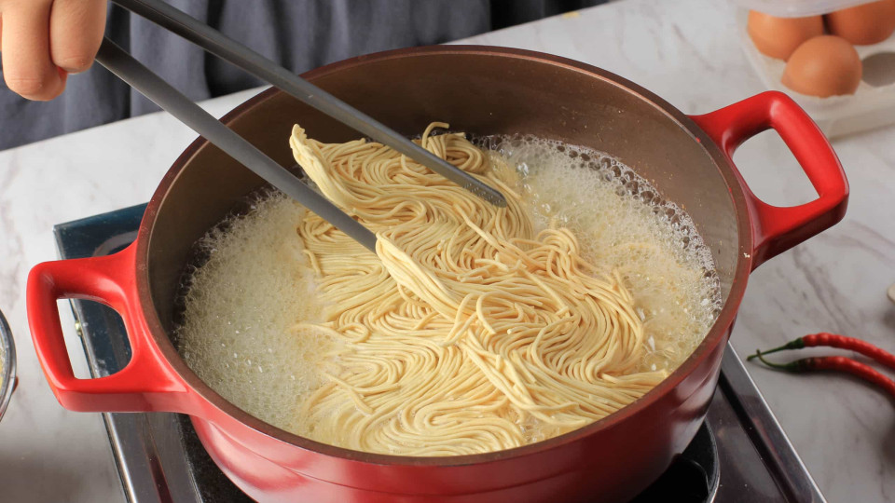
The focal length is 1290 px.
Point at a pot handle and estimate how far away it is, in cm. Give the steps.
Position in the image: (805, 151)
Edge pixels: (750, 99), (812, 235)
Span in the image = sqrt((812 - 750)^2 + (235 - 99)^2) = 149 px
True span: about 6.4 cm
Depth = focal length * true span / span in the image = 1290 * 6.4 / 149 = 55.4 cm
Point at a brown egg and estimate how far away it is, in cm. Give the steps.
Position in the image: (823, 67)
Edge pixels: (783, 73), (860, 62)
Span in the image = sqrt((860 - 783)^2 + (73 - 62)^2) = 78 px
True span: about 4.3 cm
Depth = focal length * true span / span in the image = 1290 * 4.3 / 78 = 71.1 cm
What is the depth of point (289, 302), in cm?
60.1
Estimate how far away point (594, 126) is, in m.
0.637
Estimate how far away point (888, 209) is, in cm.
70.3
